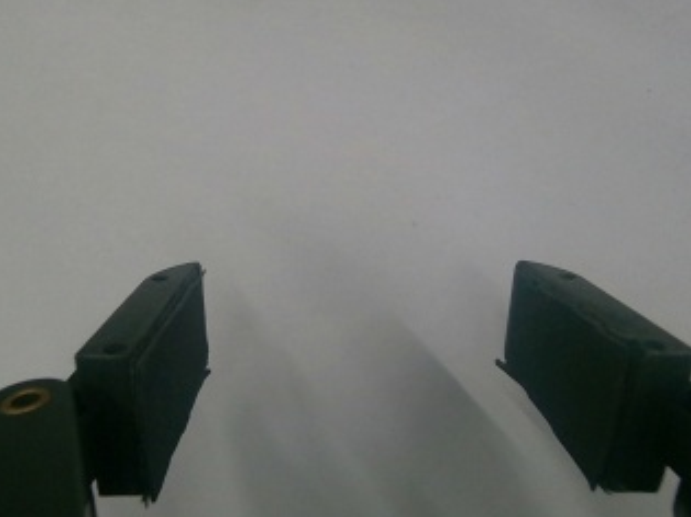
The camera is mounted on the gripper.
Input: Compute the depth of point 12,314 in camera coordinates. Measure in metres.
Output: 0.123 m
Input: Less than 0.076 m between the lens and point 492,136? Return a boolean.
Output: false
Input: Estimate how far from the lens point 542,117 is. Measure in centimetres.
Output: 17.5 cm
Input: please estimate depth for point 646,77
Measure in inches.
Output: 7.5 in
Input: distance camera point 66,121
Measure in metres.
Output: 0.162 m
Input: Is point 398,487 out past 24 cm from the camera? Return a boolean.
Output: false
